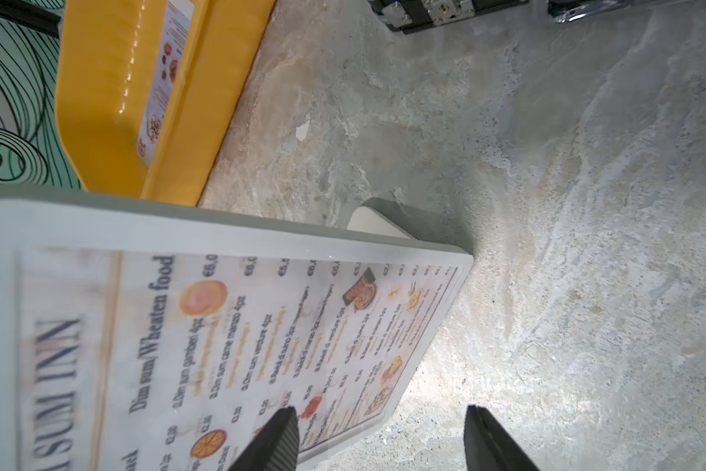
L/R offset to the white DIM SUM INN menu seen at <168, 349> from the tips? 2.7 inches left, roughly.
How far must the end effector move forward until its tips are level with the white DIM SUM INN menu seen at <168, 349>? Looks like 0.4 inches.
